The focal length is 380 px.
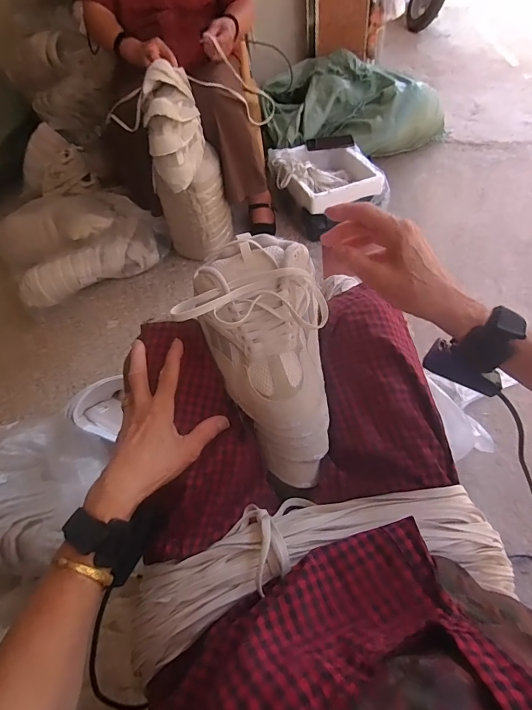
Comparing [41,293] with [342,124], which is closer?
[41,293]

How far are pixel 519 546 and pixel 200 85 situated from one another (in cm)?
126.8

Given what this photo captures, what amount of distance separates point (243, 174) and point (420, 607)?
1.14 m

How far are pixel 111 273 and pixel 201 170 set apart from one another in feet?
1.41

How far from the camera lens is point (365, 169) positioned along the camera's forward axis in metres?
1.23

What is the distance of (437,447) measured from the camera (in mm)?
405

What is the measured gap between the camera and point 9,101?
5.282 ft

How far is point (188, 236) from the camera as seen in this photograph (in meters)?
1.19

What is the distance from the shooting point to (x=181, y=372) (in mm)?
432

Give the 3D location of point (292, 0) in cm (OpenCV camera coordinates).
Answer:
(10.5, -140.0, 150.6)

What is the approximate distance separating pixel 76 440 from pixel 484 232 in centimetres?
139.1

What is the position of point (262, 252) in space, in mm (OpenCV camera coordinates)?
(-4, -108, 400)

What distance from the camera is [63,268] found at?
1132 mm

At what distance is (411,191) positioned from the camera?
1.42 meters

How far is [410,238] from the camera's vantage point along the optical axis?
0.34 metres

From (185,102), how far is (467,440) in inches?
40.22

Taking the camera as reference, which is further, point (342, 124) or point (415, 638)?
point (342, 124)

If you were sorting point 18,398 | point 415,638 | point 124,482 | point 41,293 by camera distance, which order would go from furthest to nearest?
point 41,293 > point 18,398 > point 124,482 > point 415,638

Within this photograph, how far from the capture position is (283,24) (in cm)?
157.6

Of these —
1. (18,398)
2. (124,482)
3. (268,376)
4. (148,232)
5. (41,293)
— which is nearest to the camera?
(124,482)

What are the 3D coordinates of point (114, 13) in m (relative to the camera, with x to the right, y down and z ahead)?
(-0.409, -0.919, 1.029)

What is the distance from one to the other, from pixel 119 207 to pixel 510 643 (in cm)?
140.9
